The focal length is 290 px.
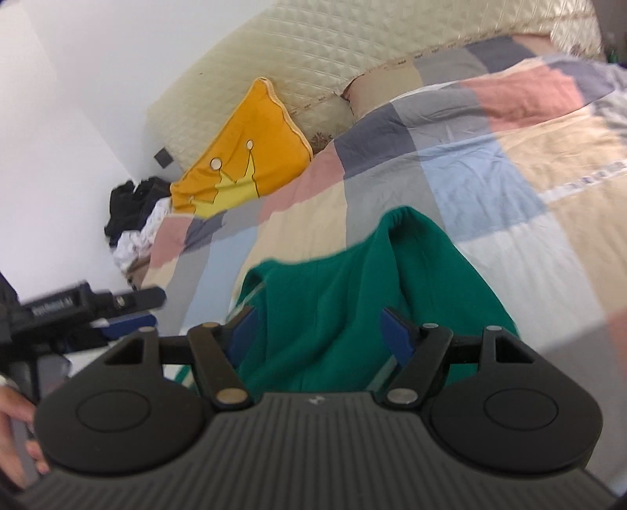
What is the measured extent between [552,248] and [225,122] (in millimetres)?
980

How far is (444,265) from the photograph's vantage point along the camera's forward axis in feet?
0.962

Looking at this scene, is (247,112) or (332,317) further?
(247,112)

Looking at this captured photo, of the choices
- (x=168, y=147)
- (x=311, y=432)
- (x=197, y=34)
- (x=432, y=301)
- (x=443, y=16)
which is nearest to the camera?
(x=311, y=432)

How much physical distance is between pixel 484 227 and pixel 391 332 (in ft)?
1.074

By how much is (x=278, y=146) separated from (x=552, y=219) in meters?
0.728

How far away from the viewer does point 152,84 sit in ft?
3.227

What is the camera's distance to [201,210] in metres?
0.925

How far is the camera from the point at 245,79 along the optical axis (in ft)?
2.808

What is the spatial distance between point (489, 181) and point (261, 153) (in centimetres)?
64.8

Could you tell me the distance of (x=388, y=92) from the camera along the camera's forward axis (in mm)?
666

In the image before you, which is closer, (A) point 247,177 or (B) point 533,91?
(B) point 533,91

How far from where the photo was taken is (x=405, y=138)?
21.95 inches

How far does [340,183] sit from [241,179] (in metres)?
0.394

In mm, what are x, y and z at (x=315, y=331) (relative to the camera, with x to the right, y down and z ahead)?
(-3, 103, 327)

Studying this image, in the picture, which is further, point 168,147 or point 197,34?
point 168,147

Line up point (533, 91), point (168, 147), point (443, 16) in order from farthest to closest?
point (168, 147)
point (443, 16)
point (533, 91)

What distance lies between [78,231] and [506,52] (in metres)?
1.795

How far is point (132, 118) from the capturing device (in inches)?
43.77

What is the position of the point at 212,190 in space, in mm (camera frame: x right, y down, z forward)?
(-364, -183, 943)

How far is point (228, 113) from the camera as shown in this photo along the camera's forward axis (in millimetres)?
945

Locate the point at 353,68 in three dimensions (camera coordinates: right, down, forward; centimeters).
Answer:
(10.9, -53.4, 76.6)

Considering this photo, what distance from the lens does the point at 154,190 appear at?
4.142 feet
